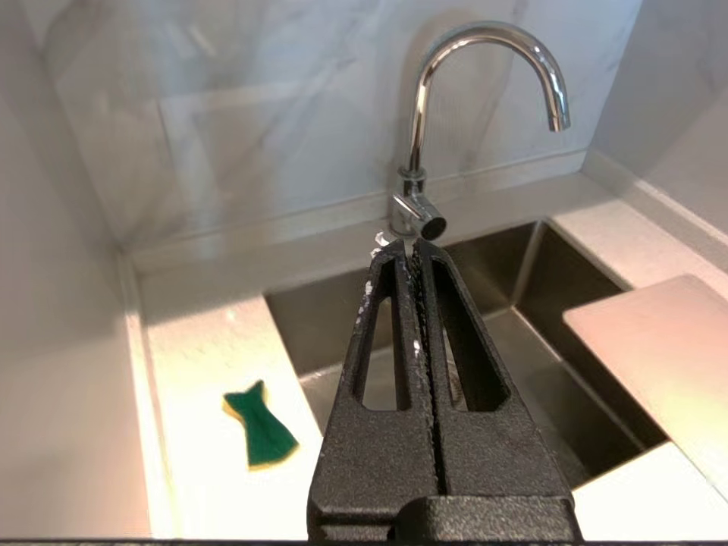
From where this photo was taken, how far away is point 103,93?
About 0.579 meters from the camera.
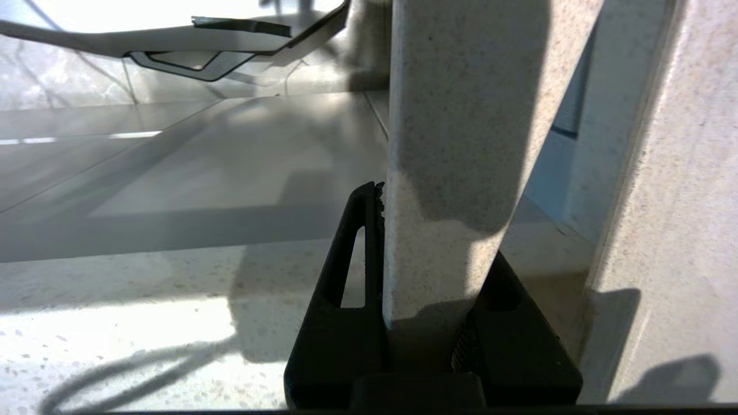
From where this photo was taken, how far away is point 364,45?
About 0.836 meters from the camera.
